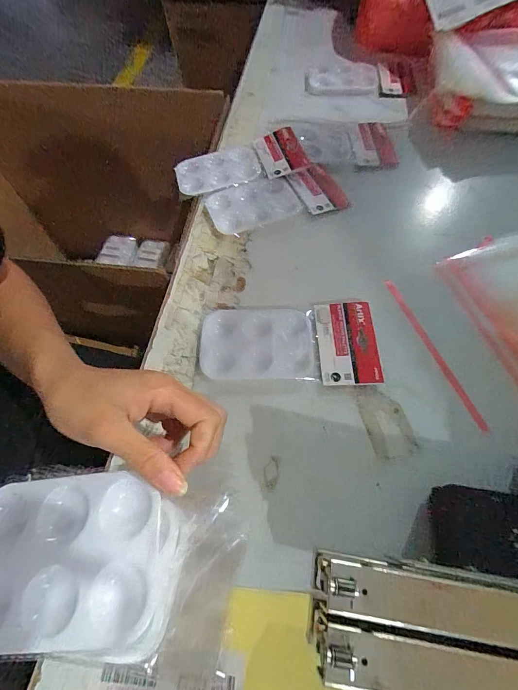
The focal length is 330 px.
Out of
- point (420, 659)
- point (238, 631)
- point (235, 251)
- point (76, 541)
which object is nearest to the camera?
point (420, 659)

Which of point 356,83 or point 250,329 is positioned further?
point 356,83

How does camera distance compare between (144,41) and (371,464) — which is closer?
(371,464)

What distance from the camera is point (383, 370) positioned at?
0.35 m

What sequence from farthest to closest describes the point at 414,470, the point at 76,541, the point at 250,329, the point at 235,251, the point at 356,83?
the point at 356,83 > the point at 235,251 > the point at 250,329 > the point at 414,470 > the point at 76,541

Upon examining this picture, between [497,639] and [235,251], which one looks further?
[235,251]

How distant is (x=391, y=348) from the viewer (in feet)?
1.19

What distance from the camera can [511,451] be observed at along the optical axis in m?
0.31

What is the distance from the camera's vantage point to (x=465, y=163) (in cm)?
55.2

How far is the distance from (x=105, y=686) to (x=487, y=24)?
0.94 metres

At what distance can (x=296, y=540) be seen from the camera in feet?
0.95

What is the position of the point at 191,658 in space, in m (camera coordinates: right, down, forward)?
(-0.052, 0.244, 0.253)

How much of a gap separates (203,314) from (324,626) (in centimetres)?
30.6

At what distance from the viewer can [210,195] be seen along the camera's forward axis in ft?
1.55

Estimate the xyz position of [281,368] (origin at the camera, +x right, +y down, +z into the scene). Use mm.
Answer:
(24, 25, 352)

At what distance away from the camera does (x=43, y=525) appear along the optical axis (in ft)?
0.67

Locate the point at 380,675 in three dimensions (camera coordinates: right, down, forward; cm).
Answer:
(6.1, 16.7, 16.4)

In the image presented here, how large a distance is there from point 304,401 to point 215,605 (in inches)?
7.50

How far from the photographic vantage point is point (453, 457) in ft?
1.01

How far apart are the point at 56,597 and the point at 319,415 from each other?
0.24 m

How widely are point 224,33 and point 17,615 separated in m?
0.70

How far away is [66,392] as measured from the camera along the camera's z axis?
201 mm

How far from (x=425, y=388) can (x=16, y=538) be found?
365 millimetres
